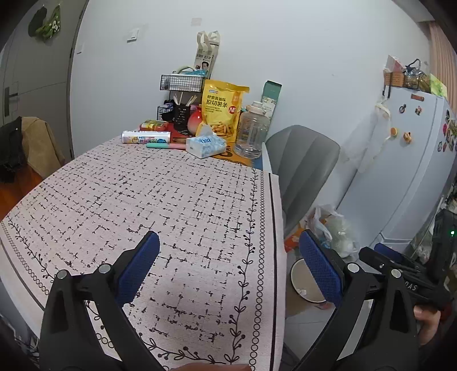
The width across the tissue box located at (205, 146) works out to 3.0 inches.
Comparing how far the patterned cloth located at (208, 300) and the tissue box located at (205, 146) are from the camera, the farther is the tissue box.
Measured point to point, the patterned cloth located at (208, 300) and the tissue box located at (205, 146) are 19.3 inches apart.
